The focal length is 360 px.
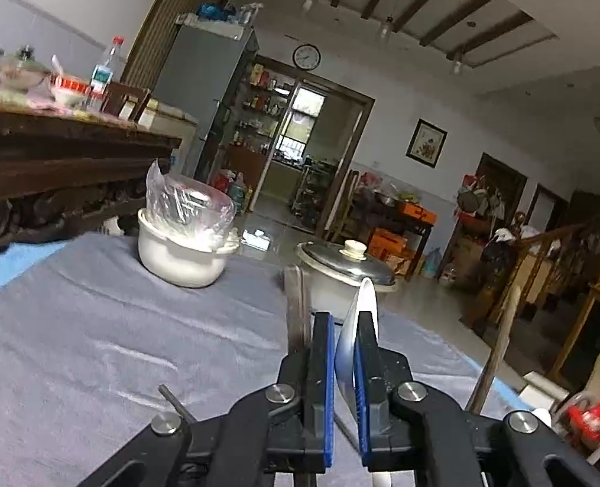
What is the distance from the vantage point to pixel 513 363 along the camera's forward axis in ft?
7.89

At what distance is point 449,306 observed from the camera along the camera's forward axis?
366.6 centimetres

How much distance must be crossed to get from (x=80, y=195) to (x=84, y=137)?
0.389ft

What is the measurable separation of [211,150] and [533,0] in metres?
3.10

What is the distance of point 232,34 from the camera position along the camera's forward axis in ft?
8.87

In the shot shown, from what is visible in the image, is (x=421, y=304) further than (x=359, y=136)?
No

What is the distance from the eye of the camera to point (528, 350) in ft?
7.92

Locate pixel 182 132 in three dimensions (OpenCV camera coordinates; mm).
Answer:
(-804, -737, 2287)

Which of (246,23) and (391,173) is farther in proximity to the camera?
(391,173)

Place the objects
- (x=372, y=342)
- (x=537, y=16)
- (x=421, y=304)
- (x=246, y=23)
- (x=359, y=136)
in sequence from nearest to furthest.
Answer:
1. (x=372, y=342)
2. (x=537, y=16)
3. (x=246, y=23)
4. (x=421, y=304)
5. (x=359, y=136)

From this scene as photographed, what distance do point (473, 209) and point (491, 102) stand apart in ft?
5.53

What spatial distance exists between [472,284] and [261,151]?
3.43m

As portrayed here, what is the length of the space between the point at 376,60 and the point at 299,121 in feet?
4.57

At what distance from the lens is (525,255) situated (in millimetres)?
2895

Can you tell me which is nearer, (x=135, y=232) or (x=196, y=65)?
(x=135, y=232)

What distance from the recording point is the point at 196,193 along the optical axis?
552 mm

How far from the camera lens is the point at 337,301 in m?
0.64

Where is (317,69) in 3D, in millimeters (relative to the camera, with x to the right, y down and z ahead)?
(194, -2346, 4517)

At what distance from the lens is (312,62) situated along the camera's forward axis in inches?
176.75

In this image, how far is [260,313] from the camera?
0.59 meters

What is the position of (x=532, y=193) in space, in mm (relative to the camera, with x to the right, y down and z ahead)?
(3760, -795, 4978)

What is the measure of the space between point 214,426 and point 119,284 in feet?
1.57

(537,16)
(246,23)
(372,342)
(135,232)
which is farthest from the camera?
(246,23)
